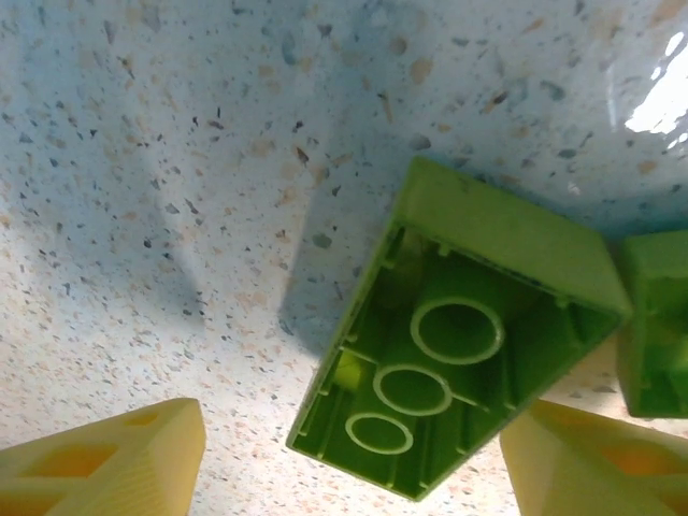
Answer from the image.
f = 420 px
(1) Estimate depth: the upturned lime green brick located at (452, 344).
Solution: 0.065 m
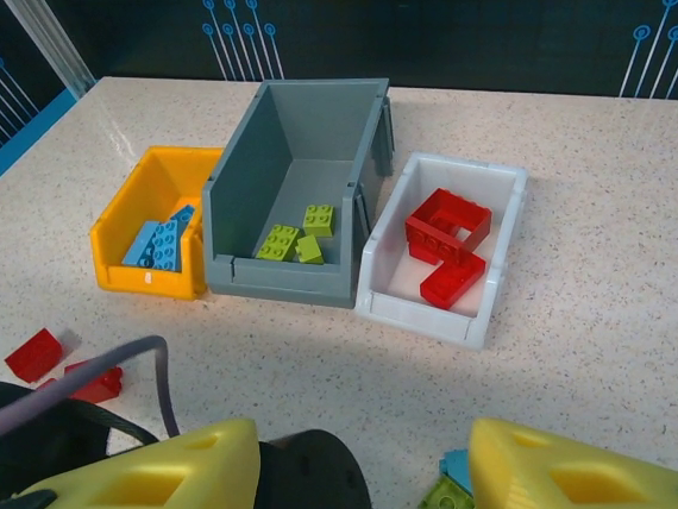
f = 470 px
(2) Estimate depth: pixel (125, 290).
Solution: 0.512 m
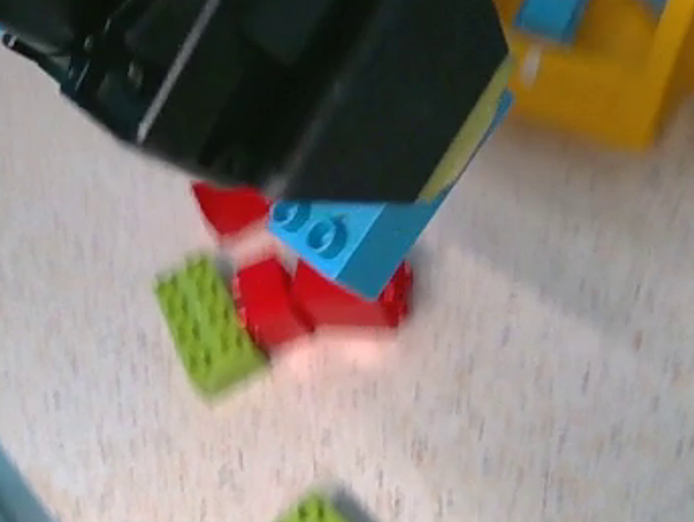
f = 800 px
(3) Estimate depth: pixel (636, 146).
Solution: 0.320 m
